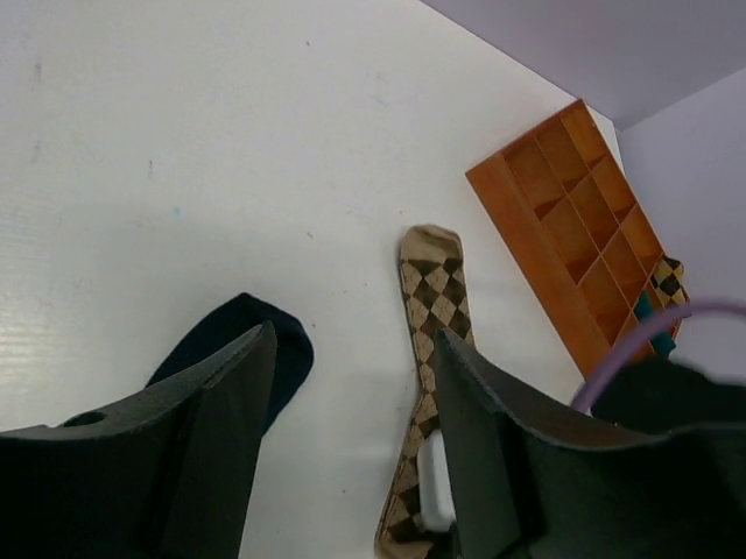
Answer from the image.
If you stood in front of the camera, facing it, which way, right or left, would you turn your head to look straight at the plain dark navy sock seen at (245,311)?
right

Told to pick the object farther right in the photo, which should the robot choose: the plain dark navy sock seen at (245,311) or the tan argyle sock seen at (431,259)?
the tan argyle sock

